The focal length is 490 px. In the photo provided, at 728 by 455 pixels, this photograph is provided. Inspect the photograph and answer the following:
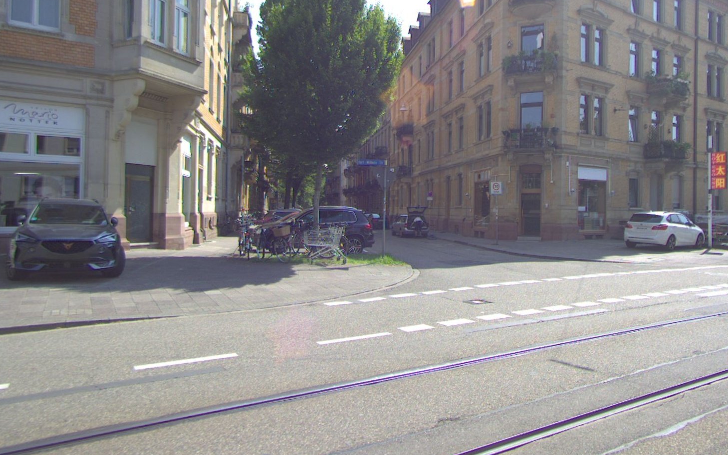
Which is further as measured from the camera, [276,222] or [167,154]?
[167,154]

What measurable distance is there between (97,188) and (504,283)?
1157cm

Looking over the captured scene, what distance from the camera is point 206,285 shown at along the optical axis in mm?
8996

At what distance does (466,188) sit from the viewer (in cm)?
3012

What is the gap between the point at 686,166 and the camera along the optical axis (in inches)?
1229

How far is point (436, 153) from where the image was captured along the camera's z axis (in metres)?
36.4

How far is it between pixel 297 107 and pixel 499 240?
13.4 m

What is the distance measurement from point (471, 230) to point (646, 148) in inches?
439

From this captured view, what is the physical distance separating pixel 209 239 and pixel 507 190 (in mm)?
15170

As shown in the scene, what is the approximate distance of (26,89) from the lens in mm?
13223

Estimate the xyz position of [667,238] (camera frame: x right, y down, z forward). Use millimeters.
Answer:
(12522, 414, 20089)

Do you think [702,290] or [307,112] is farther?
[307,112]

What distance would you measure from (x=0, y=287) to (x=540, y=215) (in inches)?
890

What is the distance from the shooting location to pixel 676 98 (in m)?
28.7

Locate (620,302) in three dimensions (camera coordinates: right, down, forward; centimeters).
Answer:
(407, 114, 778)

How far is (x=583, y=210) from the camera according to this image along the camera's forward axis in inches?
1038

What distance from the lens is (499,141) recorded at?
25526mm

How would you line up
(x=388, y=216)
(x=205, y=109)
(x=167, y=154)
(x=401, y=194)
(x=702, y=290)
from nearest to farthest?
1. (x=702, y=290)
2. (x=167, y=154)
3. (x=205, y=109)
4. (x=401, y=194)
5. (x=388, y=216)

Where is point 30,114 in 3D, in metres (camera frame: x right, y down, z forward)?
(-9.12, -2.97, 13.46)

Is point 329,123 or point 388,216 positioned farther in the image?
point 388,216

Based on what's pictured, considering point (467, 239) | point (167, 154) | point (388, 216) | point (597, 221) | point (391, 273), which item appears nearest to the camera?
point (391, 273)

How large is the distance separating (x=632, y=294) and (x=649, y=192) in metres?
25.4

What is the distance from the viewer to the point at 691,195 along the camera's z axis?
1232 inches
